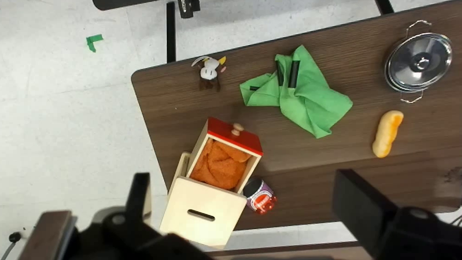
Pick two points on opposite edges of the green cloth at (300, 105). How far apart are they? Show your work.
Actual span: about 16.5 cm
Opposite edges: (272, 73), (326, 135)
Span in pixels = sqrt((326 - 272)^2 + (135 - 73)^2) = 82 px
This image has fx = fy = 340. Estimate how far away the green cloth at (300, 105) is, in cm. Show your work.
Depth = focal length * actual span / span in pixels = 340 * 16.5 / 82 = 68.4 cm
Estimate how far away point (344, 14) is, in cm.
123.3
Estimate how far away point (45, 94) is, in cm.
157.2
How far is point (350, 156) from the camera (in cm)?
71.3
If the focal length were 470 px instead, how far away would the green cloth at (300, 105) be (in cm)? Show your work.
Depth = focal length * actual span / span in pixels = 470 * 16.5 / 82 = 94.6 cm
